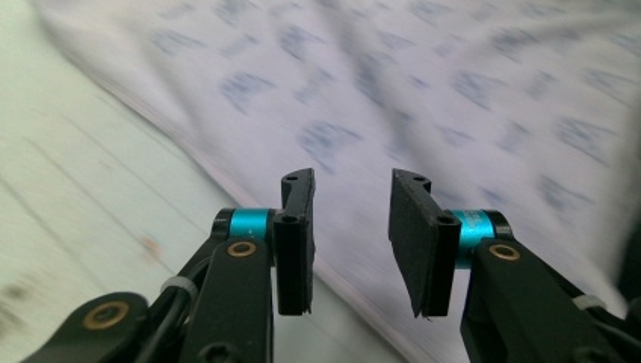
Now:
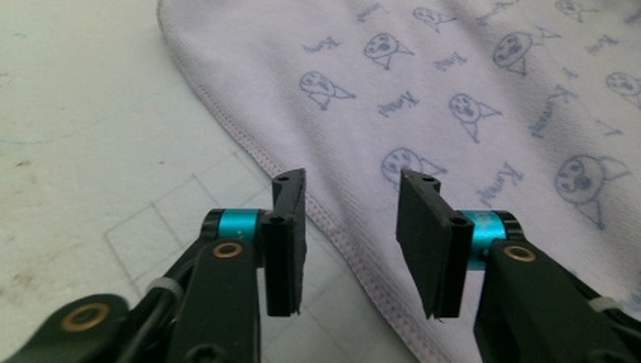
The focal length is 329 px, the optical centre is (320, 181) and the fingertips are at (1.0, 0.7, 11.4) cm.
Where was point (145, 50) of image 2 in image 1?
[23, 32]
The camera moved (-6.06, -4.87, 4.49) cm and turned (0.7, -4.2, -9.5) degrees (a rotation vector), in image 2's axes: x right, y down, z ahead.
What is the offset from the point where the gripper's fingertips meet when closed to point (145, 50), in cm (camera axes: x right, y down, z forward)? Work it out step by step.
Match in image 1: (23, 32)
Lens distortion: small
Corrected for the turn = (23, 32) rotated by (-0.7, 4.2, 9.5) degrees = (91, 3)
Disparity in x = 91 - 145 = -54 px
Pixels from centre = 91 - 320 = -229 px
Depth = (focal length * move right - pixels from centre * move ahead) / disparity = (329 * (-6.06) - (-229) * 4.49) / (-54) = (-1993.74 - (-1028.21)) / (-54) = -965.53 / (-54) = 17.9 cm
Right of the camera: about -9.7 cm
Down from the camera: about -7.2 cm
From the fingertips = (right, down, depth) - fingertips = (-9.7, -7.2, 17.9) - (1.0, 0.7, 11.4) = (-10.7, -7.9, 6.5) cm
Between the fingers? no
